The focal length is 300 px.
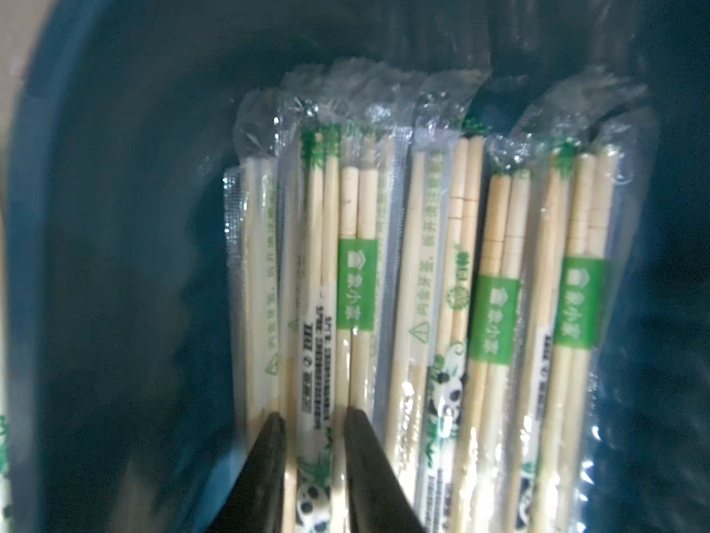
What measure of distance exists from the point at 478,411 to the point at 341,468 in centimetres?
4.7

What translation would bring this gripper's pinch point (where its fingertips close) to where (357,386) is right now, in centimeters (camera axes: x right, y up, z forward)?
(1.2, 1.3, -0.1)

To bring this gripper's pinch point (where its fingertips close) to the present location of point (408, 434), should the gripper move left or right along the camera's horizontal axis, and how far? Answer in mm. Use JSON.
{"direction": "right", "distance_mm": 28}

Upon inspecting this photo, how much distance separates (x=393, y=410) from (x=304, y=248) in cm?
5.7

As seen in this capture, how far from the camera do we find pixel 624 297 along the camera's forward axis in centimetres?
11.0

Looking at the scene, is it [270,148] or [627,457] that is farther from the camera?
[627,457]

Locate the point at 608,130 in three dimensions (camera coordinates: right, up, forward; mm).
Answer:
(73, 37, 96)

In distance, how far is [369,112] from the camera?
0.09 meters

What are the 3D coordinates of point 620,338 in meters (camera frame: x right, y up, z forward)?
(0.087, -0.022, 0.111)

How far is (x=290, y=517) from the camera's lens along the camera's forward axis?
9.5cm

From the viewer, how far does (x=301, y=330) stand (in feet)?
0.29

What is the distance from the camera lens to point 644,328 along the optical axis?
10.8 centimetres

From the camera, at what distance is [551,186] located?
0.10 meters

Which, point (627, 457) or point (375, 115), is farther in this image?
point (627, 457)

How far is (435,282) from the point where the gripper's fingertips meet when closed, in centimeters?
5.7

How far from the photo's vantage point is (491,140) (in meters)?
0.10

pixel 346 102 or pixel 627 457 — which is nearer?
pixel 346 102

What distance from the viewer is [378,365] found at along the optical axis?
0.321 ft

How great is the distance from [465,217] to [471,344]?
39mm

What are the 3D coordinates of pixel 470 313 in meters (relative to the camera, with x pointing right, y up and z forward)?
(0.037, -0.014, 0.103)

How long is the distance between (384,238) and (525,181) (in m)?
0.04

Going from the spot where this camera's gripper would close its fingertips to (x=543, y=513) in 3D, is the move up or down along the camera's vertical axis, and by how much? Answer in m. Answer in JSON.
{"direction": "down", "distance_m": 0.026}

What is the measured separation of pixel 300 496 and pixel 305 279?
0.07 m

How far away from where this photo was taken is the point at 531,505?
105 mm
